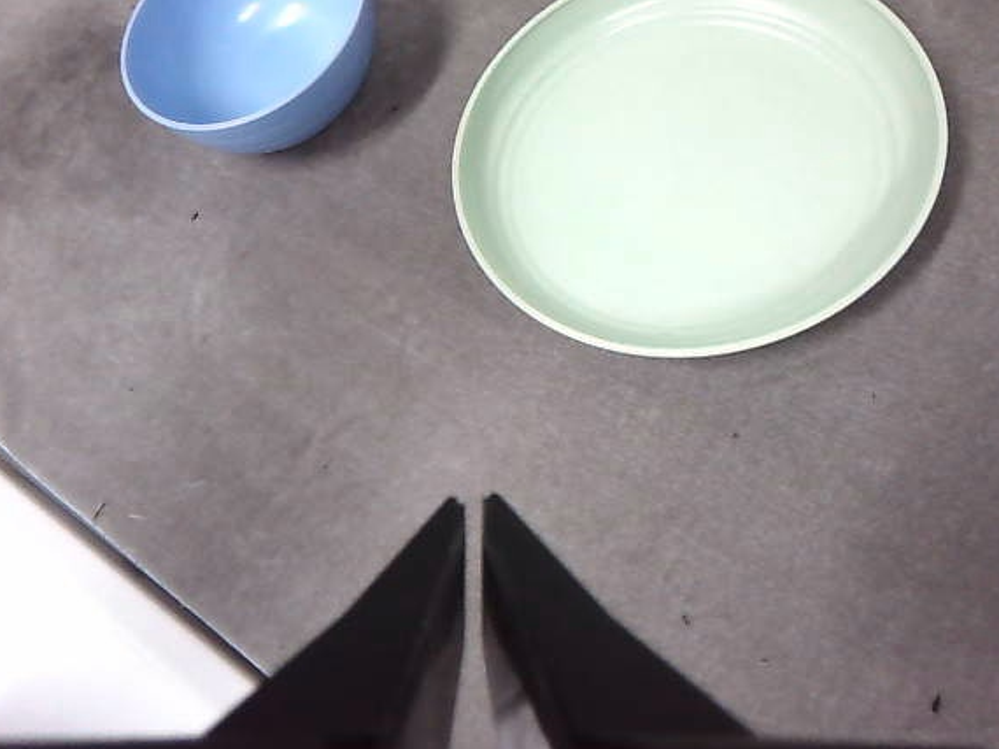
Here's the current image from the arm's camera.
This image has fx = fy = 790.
[INFO] gripper advance to level with the bowl at x=247, y=46: 14.8 inches
[INFO] up-down alignment to the bowl at x=247, y=46, tool frame: Up 2.4 inches
[INFO] tool tip to the plate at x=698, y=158 along axis: 9.8 inches
[INFO] pre-approach end effector alignment for the plate: Right 4.0 inches / up 0.7 inches
[INFO] sideways alignment to the bowl at x=247, y=46: Left 5.0 inches
